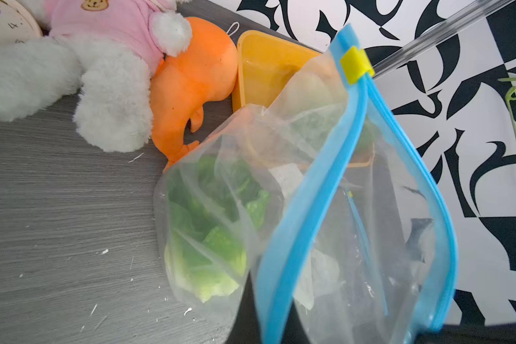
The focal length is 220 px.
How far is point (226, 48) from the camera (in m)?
0.336
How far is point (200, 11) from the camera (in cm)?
44.6
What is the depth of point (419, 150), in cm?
66.4
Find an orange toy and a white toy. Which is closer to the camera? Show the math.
Orange toy: pixel (194, 70), depth ≈ 31.2 cm
White toy: pixel (104, 67), depth ≈ 23.9 cm
Compare the depths: 23.9 < 31.2
Closer to the camera: white toy
